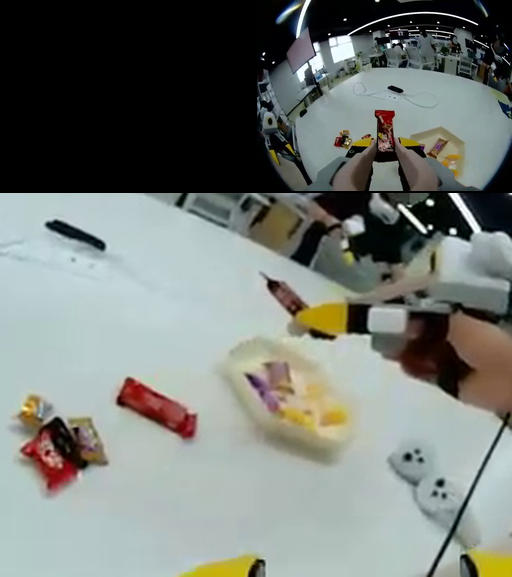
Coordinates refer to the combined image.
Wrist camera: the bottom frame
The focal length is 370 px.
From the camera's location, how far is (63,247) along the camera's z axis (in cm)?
49.0

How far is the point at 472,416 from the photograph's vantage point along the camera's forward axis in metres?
1.139

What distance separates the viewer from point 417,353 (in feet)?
1.021

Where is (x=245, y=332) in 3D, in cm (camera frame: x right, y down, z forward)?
(-1.9, -8.7, 62.3)

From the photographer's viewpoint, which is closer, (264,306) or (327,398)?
(327,398)

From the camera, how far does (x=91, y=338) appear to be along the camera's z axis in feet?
1.277

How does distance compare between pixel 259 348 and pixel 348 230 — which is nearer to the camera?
pixel 259 348

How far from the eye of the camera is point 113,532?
0.789 feet

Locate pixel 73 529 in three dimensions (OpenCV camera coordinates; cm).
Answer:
(-13.5, 9.7, 22.3)

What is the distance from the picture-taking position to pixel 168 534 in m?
0.265

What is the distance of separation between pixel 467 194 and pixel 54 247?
5.545 meters

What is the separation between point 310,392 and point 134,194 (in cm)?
79.8

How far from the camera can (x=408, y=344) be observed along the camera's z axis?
0.303 metres

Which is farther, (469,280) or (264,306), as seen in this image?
(264,306)

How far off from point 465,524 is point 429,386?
0.686 meters

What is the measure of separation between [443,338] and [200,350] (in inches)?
12.75

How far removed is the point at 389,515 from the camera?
1.414ft
